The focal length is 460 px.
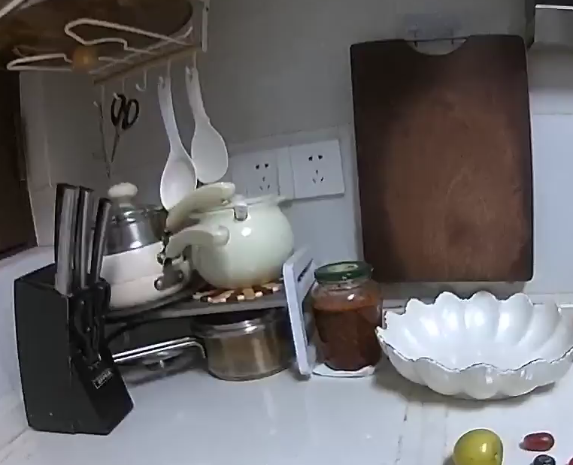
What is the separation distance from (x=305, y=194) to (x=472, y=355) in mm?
370

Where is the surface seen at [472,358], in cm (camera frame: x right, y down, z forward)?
(26.0, 17.3, 59.4)

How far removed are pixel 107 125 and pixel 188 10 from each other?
0.26 metres

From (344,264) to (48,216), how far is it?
540mm

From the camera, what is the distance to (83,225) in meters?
0.54

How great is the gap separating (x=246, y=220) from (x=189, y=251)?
11.4 cm

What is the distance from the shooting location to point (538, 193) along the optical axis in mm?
646

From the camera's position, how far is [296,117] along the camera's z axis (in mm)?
758

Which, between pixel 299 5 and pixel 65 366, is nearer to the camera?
pixel 65 366

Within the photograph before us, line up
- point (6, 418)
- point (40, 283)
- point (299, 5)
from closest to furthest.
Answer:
point (40, 283), point (6, 418), point (299, 5)

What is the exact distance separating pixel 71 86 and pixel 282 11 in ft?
1.30

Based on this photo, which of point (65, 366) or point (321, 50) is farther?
point (321, 50)

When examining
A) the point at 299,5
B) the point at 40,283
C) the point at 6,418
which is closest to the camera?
the point at 40,283

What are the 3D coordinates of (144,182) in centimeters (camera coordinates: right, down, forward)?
(-24.9, -9.6, 78.3)

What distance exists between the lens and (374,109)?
27.16 inches

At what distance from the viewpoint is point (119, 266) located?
0.67 metres

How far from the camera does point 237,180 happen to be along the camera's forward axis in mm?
804

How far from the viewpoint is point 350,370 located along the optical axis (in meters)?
0.63

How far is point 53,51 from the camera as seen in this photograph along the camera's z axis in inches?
22.50

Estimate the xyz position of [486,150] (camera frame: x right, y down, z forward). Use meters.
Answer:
(0.288, -0.133, 0.639)

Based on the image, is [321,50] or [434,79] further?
[321,50]

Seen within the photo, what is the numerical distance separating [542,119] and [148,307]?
0.66 meters

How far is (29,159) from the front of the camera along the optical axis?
2.516ft
